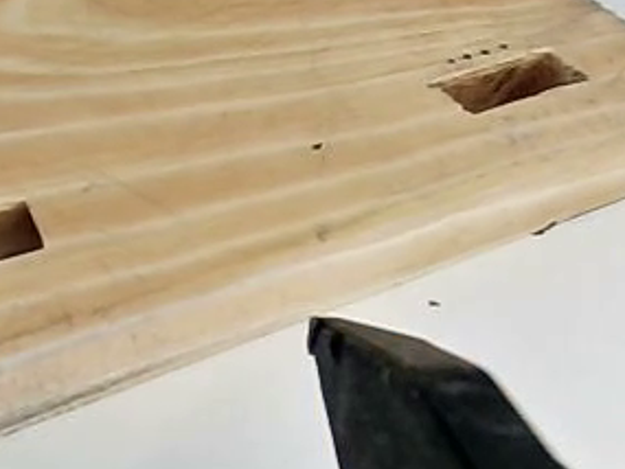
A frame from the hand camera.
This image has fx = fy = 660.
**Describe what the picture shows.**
A light-coloured wooden board with slots cut into it lies on a white surface, with the dark tip of a gripper pointing towards its edge.

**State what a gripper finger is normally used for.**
Grasping and holding objects.

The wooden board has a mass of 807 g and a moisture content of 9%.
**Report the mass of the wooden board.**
The wooden board has a mass of 807 g.

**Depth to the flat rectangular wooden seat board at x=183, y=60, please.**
178 mm.

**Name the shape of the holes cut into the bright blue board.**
The board is light wood, not blue; its holes are roughly rectangular.

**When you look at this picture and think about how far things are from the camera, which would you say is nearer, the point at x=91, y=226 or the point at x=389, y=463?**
The point at x=389, y=463.

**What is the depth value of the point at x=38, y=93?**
157 mm.

